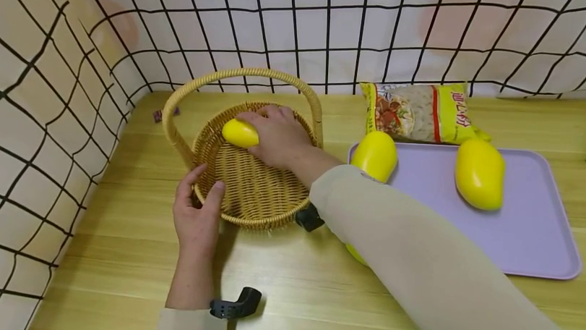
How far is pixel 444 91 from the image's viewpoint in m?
0.60

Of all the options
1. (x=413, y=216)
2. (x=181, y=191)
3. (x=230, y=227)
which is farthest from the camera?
(x=230, y=227)

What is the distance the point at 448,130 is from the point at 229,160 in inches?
14.23

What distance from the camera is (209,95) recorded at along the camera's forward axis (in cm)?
69.2

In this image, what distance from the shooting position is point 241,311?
1.449 ft

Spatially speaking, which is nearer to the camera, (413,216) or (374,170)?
(413,216)

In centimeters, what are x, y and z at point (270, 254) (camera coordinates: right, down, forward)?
(-3.3, 14.6, 51.6)

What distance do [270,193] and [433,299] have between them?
0.32 meters

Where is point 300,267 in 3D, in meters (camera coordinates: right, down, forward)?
(0.010, 0.162, 0.504)

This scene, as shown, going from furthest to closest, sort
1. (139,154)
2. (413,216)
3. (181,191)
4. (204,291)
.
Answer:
(139,154), (181,191), (204,291), (413,216)

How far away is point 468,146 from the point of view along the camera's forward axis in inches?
21.26

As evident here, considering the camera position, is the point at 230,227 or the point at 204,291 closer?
the point at 204,291

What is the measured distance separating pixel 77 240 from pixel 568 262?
699 millimetres

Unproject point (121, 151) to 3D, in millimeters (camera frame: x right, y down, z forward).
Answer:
(-321, -28, 636)

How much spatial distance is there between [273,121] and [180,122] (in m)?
0.24

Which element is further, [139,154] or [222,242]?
[139,154]

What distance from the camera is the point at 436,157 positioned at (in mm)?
570

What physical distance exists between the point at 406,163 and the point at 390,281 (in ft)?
0.98

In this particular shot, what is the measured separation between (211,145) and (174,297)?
0.893 ft

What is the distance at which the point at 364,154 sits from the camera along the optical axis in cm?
54.1

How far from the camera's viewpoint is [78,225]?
54.6 centimetres

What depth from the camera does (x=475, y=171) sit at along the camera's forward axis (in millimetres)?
518

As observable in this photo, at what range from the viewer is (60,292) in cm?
48.7
